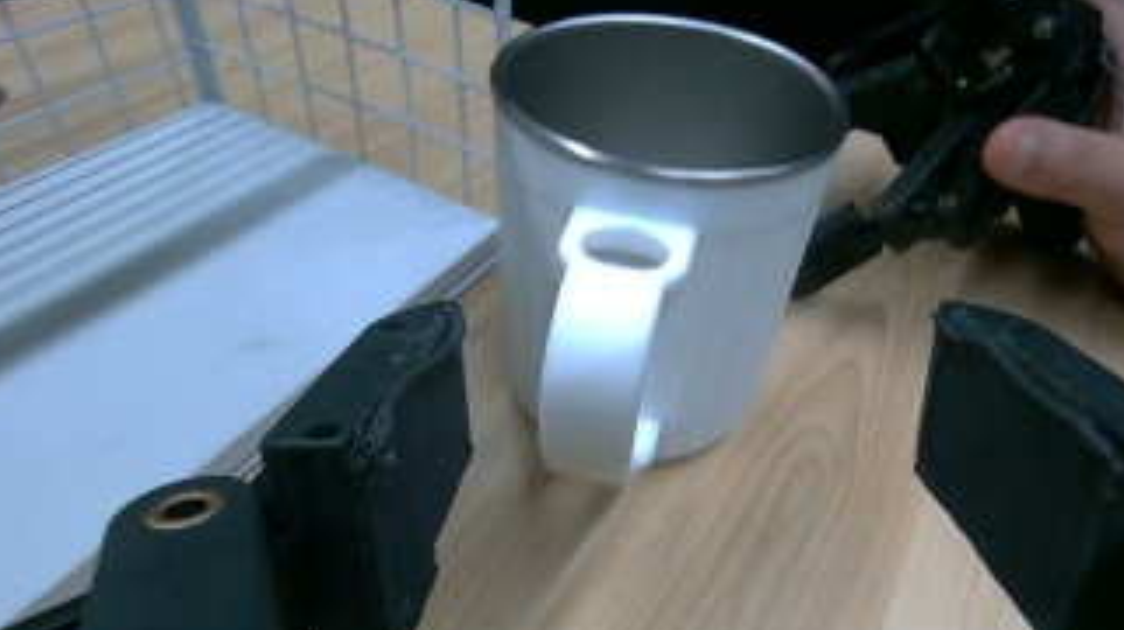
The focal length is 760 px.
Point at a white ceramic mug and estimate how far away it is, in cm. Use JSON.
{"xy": [674, 124], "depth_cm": 22.3}
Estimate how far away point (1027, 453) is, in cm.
8.4
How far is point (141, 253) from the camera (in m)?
0.25
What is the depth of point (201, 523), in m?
0.07
